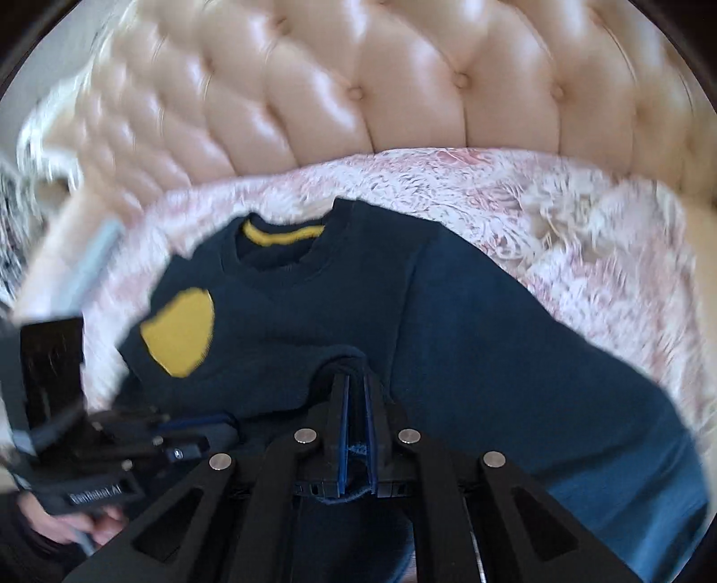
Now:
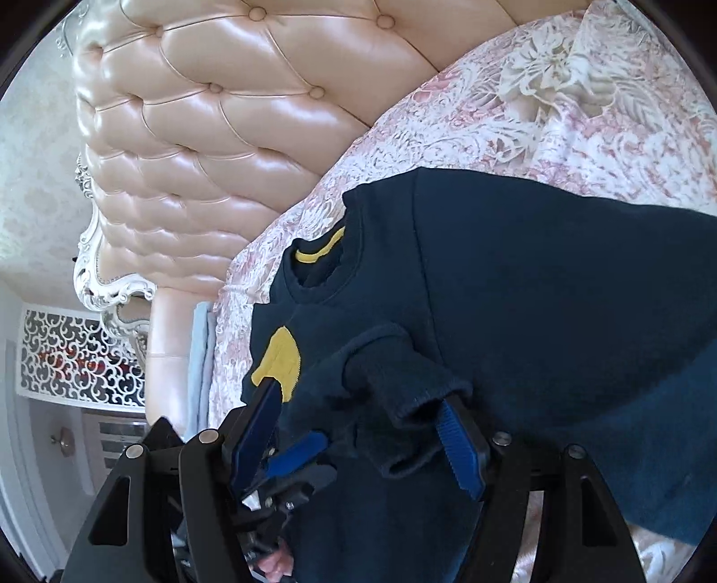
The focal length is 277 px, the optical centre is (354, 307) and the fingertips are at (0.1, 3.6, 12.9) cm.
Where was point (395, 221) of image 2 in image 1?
[387, 255]
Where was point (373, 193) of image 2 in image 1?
[375, 218]
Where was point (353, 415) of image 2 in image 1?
[280, 427]
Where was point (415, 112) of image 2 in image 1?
[435, 168]
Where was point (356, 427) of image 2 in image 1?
[276, 438]
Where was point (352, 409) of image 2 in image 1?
[284, 421]
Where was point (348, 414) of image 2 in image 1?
[275, 425]
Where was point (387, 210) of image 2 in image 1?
[384, 241]
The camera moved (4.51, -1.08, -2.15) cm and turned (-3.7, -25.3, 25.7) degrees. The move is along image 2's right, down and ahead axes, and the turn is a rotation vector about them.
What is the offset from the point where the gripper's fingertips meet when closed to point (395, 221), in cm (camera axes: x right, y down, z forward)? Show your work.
In image 1: (387, 255)
Lens distortion: small
With the camera's turn undone = (387, 255) rotated by (3.7, 25.3, -25.7) degrees = (487, 187)
Parallax in x = 487 - 395 = 92 px
Pixels from centre = 487 - 354 = 133 px
Depth = (focal length * move right - pixels from centre * move ahead) / parallax = (277 * 4.51 - 133 * (-2.15)) / 92 = (1249.27 - (-285.95)) / 92 = 1535.22 / 92 = 16.7 cm
Right of the camera ~ 2.5 cm
Down from the camera ~ -5.4 cm
Offset = (right, down, depth) - fingertips = (2.5, -5.4, 16.7) - (0.1, 3.6, 12.9) = (2.4, -9.0, 3.8) cm
If I closed now, would that point be between the fingertips? no
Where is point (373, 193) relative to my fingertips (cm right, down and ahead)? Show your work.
In image 1: (375, 218)
Lens distortion: small
With the camera's turn undone = (375, 218) rotated by (3.7, 25.3, -25.7) degrees = (455, 158)
Parallax in x = 455 - 373 = 82 px
Pixels from centre = 455 - 354 = 101 px
Depth = (focal length * move right - pixels from centre * move ahead) / parallax = (277 * 4.51 - 101 * (-2.15)) / 82 = (1249.27 - (-217.15)) / 82 = 1466.42 / 82 = 17.9 cm
Right of the camera ~ 1.3 cm
Down from the camera ~ -7.8 cm
Offset = (right, down, depth) - fingertips = (1.3, -7.8, 17.9) - (0.1, 3.6, 12.9) = (1.2, -11.4, 5.0) cm
If I closed now, would that point be between the fingertips? no
